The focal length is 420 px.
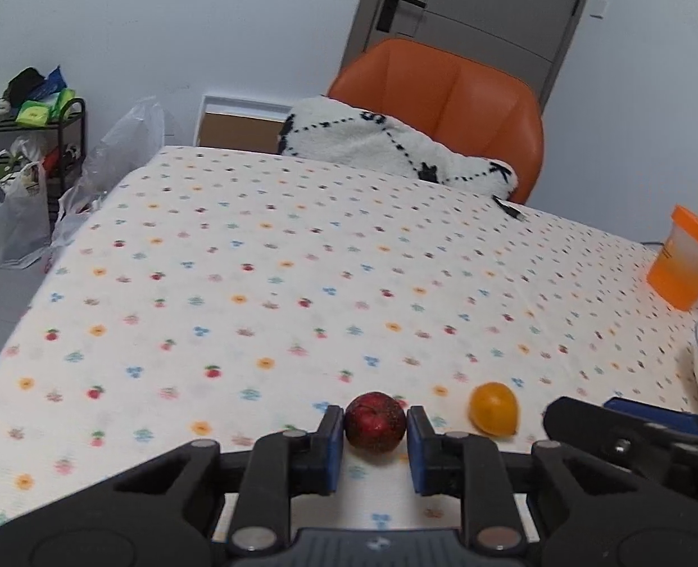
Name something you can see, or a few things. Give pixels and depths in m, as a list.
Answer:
- plum (375, 421): 0.148 m

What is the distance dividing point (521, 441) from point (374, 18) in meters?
1.577

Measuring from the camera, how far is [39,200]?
3.781 ft

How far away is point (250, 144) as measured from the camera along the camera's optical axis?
1.483m

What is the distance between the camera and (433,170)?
31.54 inches

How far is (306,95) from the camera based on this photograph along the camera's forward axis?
1515mm

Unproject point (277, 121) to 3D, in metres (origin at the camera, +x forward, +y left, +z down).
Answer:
(1.457, 0.267, -0.599)

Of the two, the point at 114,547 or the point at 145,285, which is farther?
the point at 145,285

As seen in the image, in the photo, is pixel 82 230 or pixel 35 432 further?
pixel 82 230

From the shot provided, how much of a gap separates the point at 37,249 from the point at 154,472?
163.5cm

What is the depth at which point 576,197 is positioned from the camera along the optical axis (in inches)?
54.27

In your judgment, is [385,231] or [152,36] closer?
[385,231]

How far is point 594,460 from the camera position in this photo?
3.14 inches

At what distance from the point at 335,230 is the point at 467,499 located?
0.873 ft

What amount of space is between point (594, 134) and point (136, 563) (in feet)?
5.484

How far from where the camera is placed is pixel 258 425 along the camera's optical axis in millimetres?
168

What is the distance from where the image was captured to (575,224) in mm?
515

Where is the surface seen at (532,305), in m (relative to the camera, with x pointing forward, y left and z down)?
(0.302, -0.141, 0.016)
